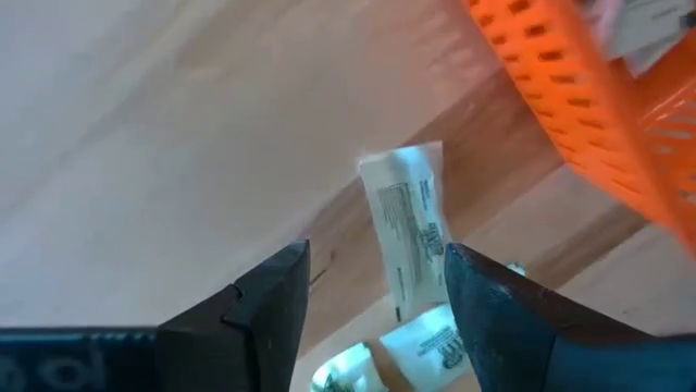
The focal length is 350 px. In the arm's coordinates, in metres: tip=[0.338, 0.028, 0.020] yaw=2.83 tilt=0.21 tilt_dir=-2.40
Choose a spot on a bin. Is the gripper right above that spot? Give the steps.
Bin: at (576, 98)
Where the gripper would land: (370, 238)
Offset right in the image ≈ 0.044 m
Offset up in the image ≈ 0.047 m
Image right, in the arm's axes = (cos(yaw), sin(yaw)) = (cos(2.83), sin(2.83)) = (-0.952, 0.307)
Image up, in the arm's axes = (-sin(yaw), cos(yaw)) = (-0.307, -0.952)
Move = offset right × image right + offset up × image up = 0.044 × (-0.952, 0.307) + 0.047 × (-0.307, -0.952) = (-0.056, -0.031) m
Target = tip + move = (0.338, 0.028) + (-0.056, -0.031) = (0.282, -0.003) m
Length of the move = √((-0.056)² + (-0.031)²) = 0.064 m
Lined up (within 0.02 m)? 0.064 ≥ 0.02, so no
